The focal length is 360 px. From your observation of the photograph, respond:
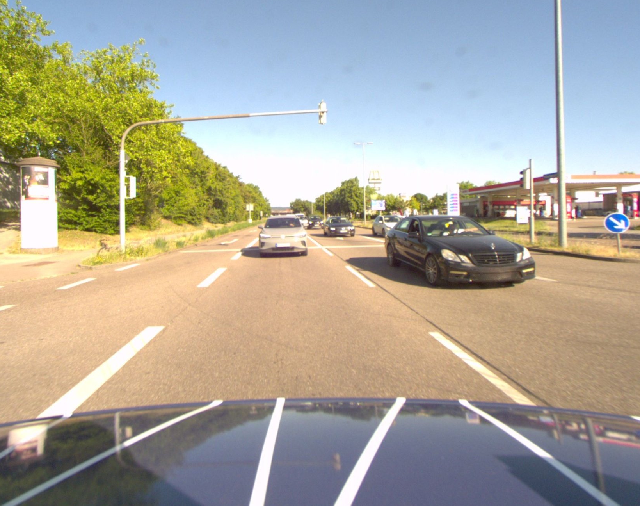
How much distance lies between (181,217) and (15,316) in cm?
3881

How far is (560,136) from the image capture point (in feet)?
43.2

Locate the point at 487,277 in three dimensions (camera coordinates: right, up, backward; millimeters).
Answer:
(3439, -468, -8016)

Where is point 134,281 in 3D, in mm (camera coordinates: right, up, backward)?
(-5249, -778, -9497)

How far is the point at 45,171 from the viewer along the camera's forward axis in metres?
13.9

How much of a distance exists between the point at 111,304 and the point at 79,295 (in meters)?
1.53

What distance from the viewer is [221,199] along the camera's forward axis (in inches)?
2095

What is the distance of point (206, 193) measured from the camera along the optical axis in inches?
1580

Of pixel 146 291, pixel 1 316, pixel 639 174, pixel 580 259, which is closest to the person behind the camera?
pixel 1 316

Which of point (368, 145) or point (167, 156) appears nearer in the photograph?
point (167, 156)

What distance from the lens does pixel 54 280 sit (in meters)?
9.68

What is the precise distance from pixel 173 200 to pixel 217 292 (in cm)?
3238

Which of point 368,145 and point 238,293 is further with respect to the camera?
point 368,145

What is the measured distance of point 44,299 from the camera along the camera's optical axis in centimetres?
733

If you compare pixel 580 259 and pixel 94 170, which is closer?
pixel 580 259

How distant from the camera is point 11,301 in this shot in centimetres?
715

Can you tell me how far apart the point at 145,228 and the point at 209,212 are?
2599cm

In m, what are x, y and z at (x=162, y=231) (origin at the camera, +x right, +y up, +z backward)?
(-13.56, 1.83, -28.92)

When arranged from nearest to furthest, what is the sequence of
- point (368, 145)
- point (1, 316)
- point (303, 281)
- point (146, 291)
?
point (1, 316) → point (146, 291) → point (303, 281) → point (368, 145)

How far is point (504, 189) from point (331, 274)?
63594 millimetres

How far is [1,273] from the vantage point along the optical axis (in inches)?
406

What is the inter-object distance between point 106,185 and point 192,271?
41.7 feet

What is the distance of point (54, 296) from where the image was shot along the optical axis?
7.55 metres
